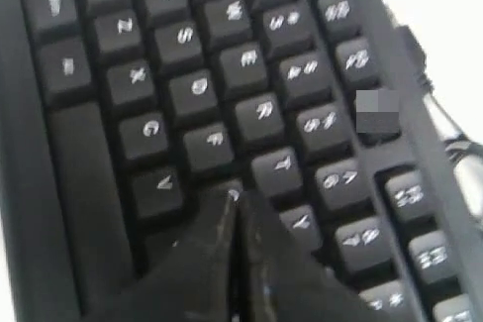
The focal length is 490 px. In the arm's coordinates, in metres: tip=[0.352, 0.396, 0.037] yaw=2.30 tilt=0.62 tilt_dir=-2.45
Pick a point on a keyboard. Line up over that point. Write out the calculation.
Keyboard: at (213, 28)
Going straight down, the gripper lands at: (231, 251)
Offset right in the image ≈ -0.008 m
Offset up in the image ≈ 0.074 m
Image right, in the arm's axes = (cos(yaw), sin(yaw)) = (cos(2.30), sin(2.30)) = (-0.666, 0.746)
Image up, in the arm's axes = (-sin(yaw), cos(yaw)) = (-0.746, -0.666)
Move = offset right · image right + offset up · image up = -0.008 · (-0.666, 0.746) + 0.074 · (-0.746, -0.666) = (-0.050, -0.055) m
Target = tip + move = (0.352, 0.396) + (-0.050, -0.055) = (0.302, 0.341) m
Distance to move = √((-0.050)² + (-0.055)²) = 0.074 m
Already lined up (within 0.02 m)? 0.074 ≥ 0.02, so no
